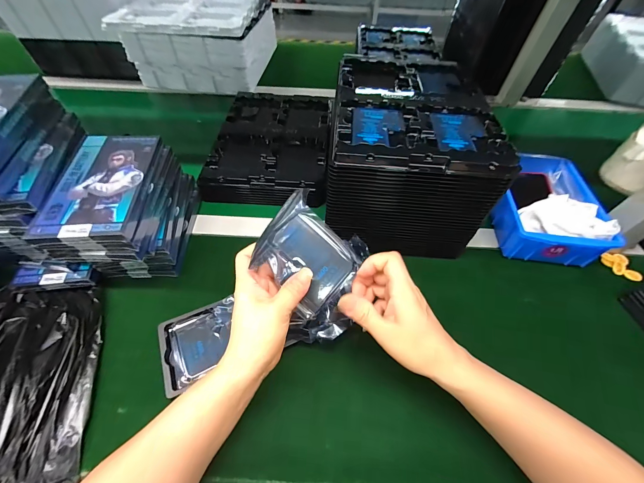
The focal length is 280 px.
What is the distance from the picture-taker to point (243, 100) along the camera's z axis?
2.047ft

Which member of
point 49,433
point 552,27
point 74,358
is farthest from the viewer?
point 552,27

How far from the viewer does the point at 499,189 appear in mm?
333

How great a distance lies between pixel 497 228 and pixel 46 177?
2.050 feet

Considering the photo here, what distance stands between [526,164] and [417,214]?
0.35 m

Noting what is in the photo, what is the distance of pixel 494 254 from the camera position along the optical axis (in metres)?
0.45

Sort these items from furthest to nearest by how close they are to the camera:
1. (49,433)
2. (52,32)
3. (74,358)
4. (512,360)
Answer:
1. (52,32)
2. (512,360)
3. (74,358)
4. (49,433)

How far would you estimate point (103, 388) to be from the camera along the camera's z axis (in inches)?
12.60

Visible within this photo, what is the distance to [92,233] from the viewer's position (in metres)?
0.29

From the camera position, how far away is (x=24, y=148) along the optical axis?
31.5 cm

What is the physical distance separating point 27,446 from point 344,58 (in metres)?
0.64

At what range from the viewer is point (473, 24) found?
773mm

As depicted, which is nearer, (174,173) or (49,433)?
(49,433)

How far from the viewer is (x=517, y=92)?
726 mm

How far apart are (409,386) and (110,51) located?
38.85 inches

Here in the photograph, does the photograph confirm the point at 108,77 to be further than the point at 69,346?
Yes

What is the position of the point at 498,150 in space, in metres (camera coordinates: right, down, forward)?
(0.207, -0.107, 0.330)

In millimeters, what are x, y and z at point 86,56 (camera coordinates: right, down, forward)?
(-600, -471, 717)

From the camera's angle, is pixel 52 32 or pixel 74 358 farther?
pixel 52 32

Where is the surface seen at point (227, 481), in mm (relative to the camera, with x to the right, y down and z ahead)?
(-93, 236, 278)

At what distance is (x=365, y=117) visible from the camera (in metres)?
0.37

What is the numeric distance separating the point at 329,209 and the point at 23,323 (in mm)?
416

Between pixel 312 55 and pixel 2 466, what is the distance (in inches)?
40.18
